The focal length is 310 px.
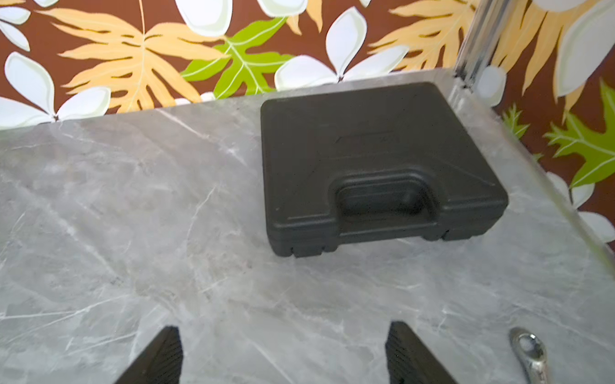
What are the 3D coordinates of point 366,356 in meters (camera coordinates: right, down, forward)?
(0.050, 0.135, 0.292)

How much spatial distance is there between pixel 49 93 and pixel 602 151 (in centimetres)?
77.7

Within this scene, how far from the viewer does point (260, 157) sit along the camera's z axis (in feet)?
1.390

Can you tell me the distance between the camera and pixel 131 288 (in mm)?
316

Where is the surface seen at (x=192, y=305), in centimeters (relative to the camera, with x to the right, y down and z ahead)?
(-11.8, 10.7, 30.9)

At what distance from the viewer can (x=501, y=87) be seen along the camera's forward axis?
20.78 inches

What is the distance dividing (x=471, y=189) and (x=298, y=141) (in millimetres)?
177

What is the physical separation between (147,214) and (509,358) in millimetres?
393

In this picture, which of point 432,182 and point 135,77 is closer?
point 432,182

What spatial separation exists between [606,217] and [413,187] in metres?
0.259

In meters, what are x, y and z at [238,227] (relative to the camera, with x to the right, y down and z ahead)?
(-0.083, 0.038, 0.361)

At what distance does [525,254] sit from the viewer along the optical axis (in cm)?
35.0

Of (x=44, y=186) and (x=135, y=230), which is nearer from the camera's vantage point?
(x=135, y=230)

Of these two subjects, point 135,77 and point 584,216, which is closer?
point 584,216

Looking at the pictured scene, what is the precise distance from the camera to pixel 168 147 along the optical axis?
433 mm

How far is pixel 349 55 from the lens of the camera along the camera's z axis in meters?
0.516

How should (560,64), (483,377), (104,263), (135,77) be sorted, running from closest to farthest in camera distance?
(483,377)
(104,263)
(560,64)
(135,77)

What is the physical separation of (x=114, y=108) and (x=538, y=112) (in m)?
0.669

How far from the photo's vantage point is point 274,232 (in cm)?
29.5

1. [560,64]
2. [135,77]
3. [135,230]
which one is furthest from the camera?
[135,77]

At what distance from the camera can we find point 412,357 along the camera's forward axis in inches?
3.48

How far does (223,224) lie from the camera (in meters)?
0.363

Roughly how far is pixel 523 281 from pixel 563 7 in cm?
32.7
